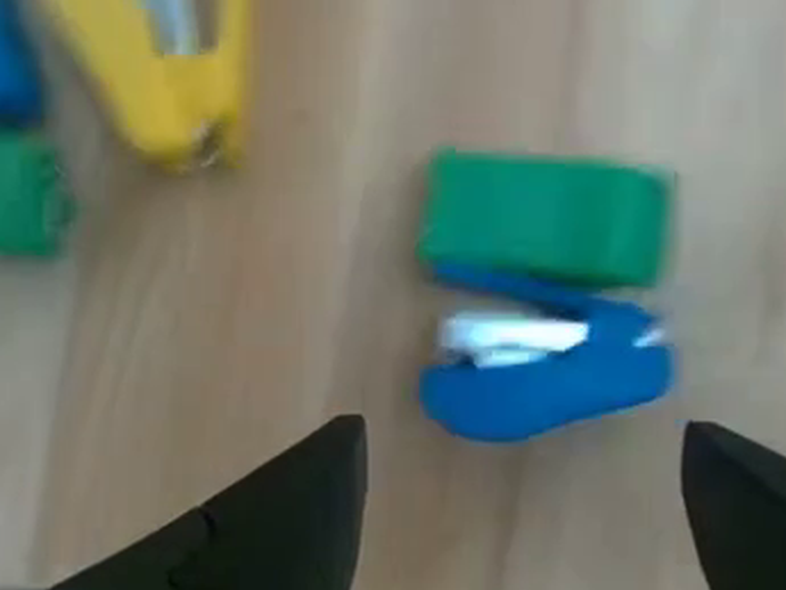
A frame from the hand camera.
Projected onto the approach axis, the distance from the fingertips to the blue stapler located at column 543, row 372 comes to 7 mm.
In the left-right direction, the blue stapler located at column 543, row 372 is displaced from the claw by 2 mm to the right.
